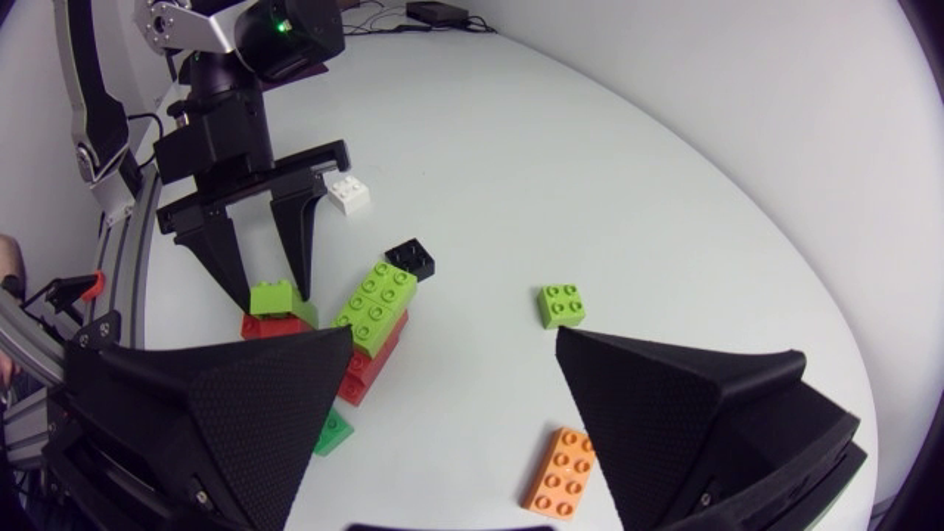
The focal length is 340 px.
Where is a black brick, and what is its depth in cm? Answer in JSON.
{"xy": [410, 258], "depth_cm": 27.8}
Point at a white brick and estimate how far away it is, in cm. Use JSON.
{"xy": [347, 192], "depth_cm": 32.2}
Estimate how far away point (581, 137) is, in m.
0.470
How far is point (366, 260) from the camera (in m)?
0.297
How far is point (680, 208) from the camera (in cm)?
38.3
